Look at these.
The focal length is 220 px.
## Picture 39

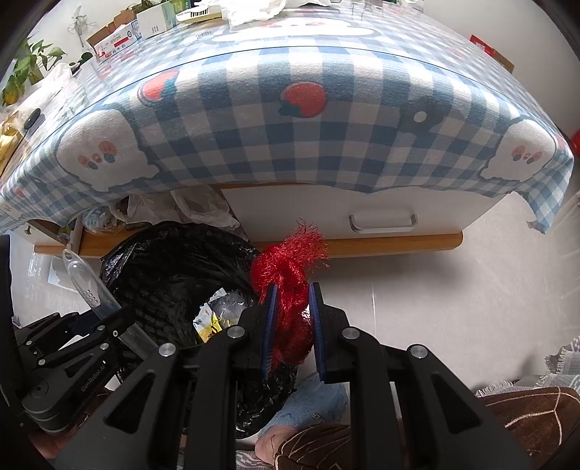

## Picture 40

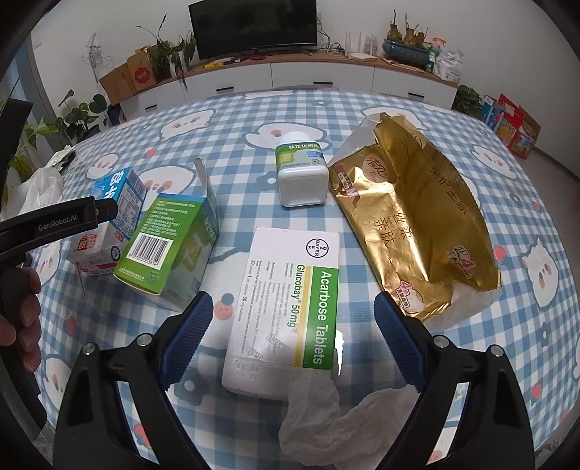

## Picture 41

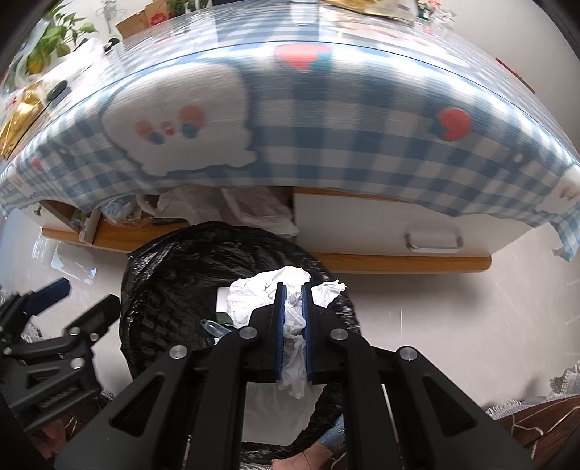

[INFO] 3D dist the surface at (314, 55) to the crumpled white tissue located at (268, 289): 122 millimetres.
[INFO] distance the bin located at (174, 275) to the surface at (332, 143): 260 millimetres.
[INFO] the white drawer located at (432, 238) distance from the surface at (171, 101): 323 millimetres.
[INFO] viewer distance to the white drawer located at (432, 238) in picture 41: 272 millimetres.
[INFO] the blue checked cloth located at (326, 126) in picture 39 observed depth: 110 millimetres.
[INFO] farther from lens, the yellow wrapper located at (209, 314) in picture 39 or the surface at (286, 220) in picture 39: The yellow wrapper located at (209, 314) in picture 39.
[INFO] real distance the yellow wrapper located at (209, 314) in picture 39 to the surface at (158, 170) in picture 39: 329 millimetres.
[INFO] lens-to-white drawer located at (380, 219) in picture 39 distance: 291 millimetres.
